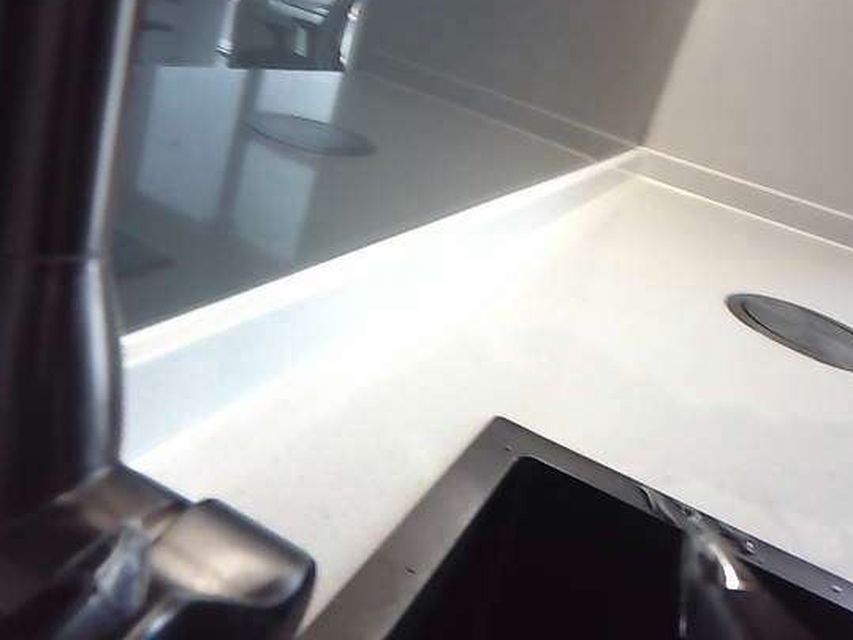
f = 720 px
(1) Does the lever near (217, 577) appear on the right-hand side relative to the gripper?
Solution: no
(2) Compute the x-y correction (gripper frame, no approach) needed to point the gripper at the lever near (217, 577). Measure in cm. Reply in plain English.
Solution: Go 4.4cm left and 4.6cm down.
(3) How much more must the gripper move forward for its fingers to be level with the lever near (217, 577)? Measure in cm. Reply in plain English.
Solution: Close to 3.0cm.
